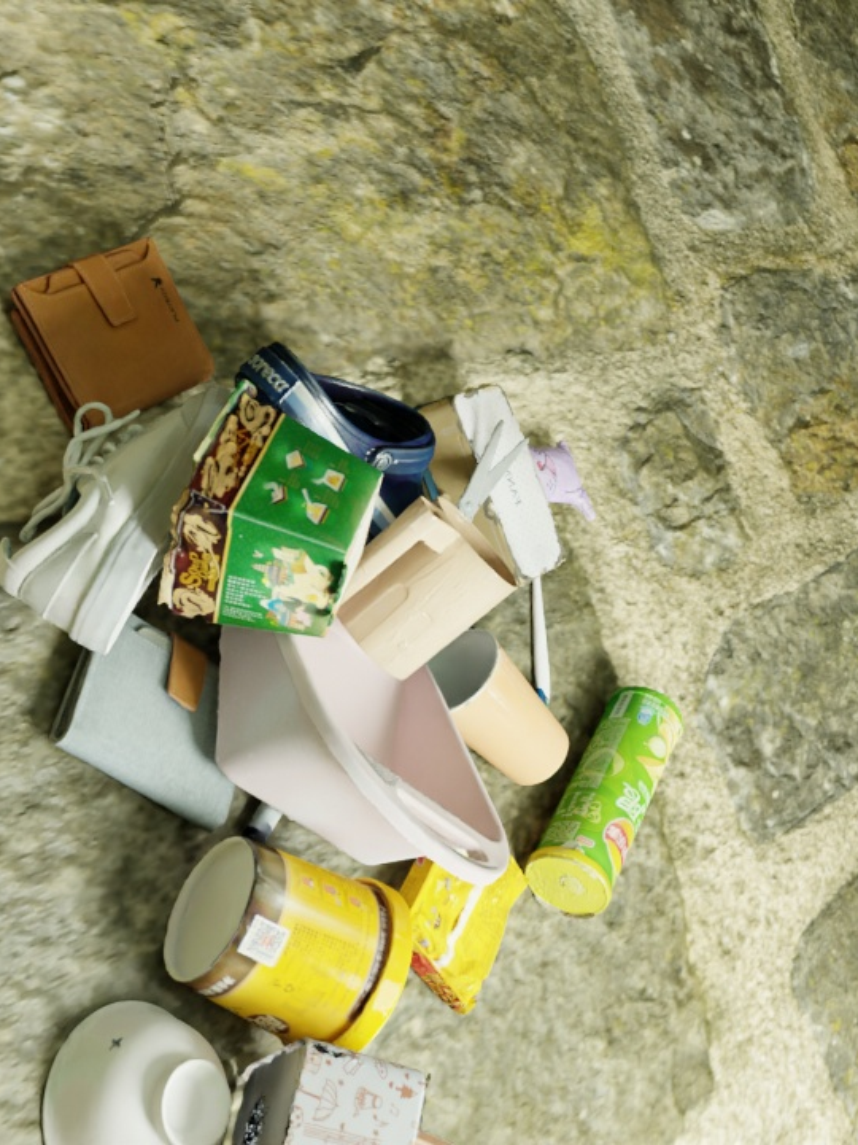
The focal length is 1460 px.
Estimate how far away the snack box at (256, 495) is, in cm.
88.8
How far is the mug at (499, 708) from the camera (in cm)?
114.0
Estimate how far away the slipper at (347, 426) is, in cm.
101.7
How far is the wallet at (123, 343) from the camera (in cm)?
96.9
